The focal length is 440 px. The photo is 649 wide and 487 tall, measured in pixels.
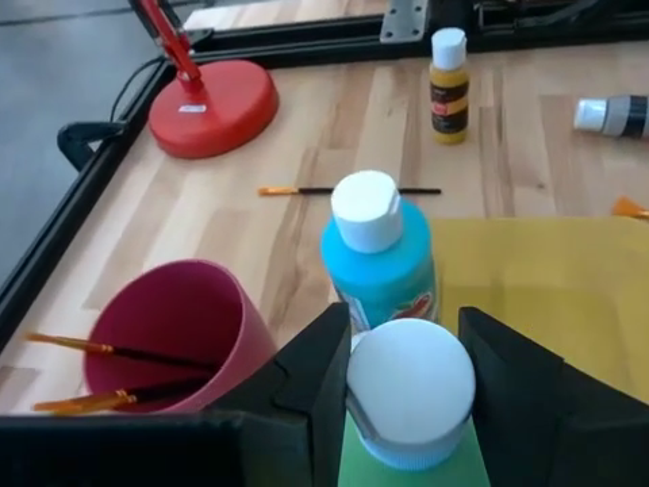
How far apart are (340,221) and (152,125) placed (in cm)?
39.5

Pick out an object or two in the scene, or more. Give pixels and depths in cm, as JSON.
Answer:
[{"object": "magenta plastic cup", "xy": [177, 337], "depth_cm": 24.3}, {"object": "white cap", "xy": [410, 392], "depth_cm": 8.7}]

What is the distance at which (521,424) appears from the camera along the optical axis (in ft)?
0.222

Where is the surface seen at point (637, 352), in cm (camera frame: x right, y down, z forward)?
(19.2, 6.7, 25.0)

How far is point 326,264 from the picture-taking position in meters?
0.193

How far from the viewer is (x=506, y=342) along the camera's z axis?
80mm

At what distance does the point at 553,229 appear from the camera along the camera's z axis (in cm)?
26.0

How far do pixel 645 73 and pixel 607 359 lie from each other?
30.7 centimetres

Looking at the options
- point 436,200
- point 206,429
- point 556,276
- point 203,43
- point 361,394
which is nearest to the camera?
point 206,429

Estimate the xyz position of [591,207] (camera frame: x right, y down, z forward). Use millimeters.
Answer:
(212, -29, 328)

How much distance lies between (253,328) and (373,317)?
0.180 feet

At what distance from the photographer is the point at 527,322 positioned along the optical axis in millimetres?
288

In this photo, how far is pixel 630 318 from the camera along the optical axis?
264 millimetres

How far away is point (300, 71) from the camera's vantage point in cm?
53.5

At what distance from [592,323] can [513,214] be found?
10.5 centimetres

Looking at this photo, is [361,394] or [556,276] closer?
[361,394]

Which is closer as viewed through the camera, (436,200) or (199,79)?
(436,200)

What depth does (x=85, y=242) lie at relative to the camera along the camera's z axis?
1.450ft
